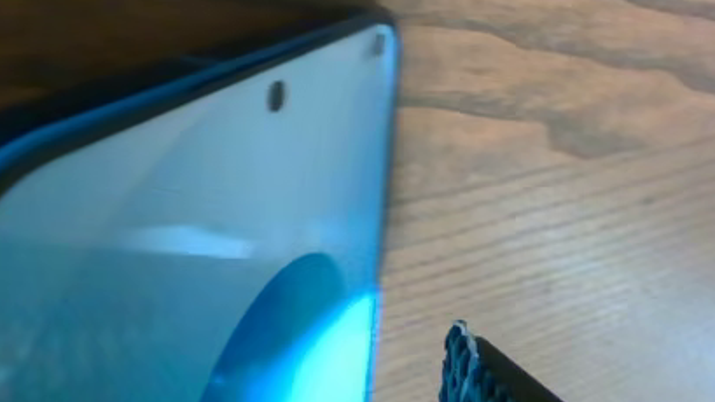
(1) What's the front-to-back distance from the spot at <34, 299> to the spot at <420, 332>, relative to the camera?
1) 0.145m
2) 0.070m
3) 0.302m
4) 0.033m
Solution: 2
(2) camera to the spot at <649, 152> distance pls
1) 0.106m
2) 0.155m
Solution: 2
(3) Which one is farther, camera-wise: the spot at <607, 383> or the spot at <654, 7>?
1) the spot at <607, 383>
2) the spot at <654, 7>
Solution: 1
(4) If you measured straight from the spot at <189, 86> to the spot at <607, 383> with a ruler, what would you get?
1) 0.265m
2) 0.182m
Solution: 2
(5) What distance separates the spot at <217, 201> from the camera?
1) 0.019m
2) 0.039m
3) 0.080m
Solution: 3
